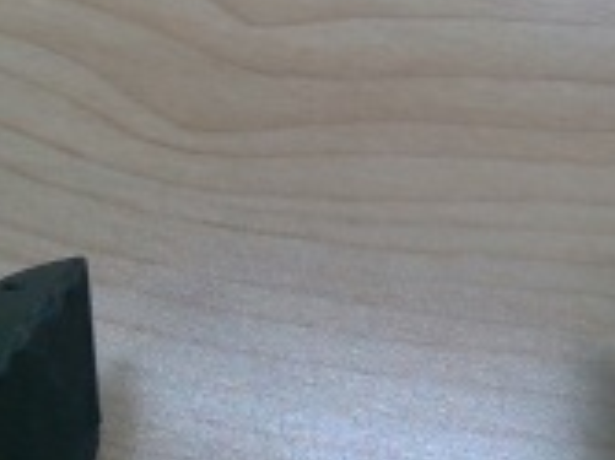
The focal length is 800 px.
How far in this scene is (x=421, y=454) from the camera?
10.6 cm

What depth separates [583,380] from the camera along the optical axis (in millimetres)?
112

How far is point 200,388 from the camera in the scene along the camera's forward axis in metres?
0.111

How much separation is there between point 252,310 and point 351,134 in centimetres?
3.6

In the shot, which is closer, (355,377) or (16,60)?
(355,377)

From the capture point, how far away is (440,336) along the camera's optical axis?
0.115m

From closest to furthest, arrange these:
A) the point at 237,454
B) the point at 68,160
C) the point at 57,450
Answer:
1. the point at 57,450
2. the point at 237,454
3. the point at 68,160

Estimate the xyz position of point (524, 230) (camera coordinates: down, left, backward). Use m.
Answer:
(0.000, -0.034, -0.124)

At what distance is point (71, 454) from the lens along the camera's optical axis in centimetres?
8.5

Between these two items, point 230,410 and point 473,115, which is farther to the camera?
point 473,115

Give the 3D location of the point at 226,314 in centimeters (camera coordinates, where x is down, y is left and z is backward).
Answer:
(1.2, 1.2, -11.6)

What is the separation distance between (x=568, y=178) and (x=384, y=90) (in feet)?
0.111

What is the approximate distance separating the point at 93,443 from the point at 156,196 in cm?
4.1

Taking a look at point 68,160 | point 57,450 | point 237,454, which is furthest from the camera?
point 68,160

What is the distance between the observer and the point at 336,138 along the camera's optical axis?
13.3 cm

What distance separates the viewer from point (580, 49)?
5.62 inches

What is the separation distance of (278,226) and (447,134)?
0.108 ft

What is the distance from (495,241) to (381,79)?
3.6 centimetres

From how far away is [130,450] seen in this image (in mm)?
106

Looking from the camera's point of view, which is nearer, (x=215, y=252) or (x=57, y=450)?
(x=57, y=450)

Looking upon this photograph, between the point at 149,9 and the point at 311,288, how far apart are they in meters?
0.064

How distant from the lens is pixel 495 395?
111 mm

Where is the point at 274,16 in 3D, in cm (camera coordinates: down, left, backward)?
(-3.8, 0.6, -14.6)
